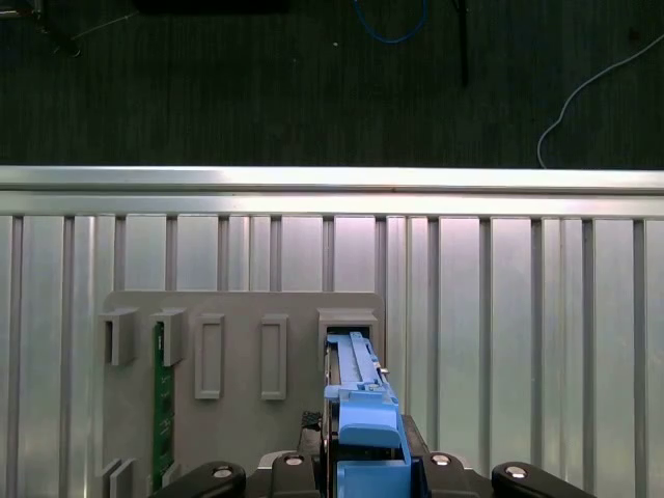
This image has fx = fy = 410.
extra camera distance pixel [148, 119] compared to the disk @ [358, 375] ... 37 inches
extra camera distance pixel [141, 70] compared to pixel [597, 374] ... 32 inches
extra camera distance pixel [477, 68] compared to pixel [557, 310] ... 32 inches
pixel [394, 161] or pixel [514, 351] in front ... Pixel [514, 351]
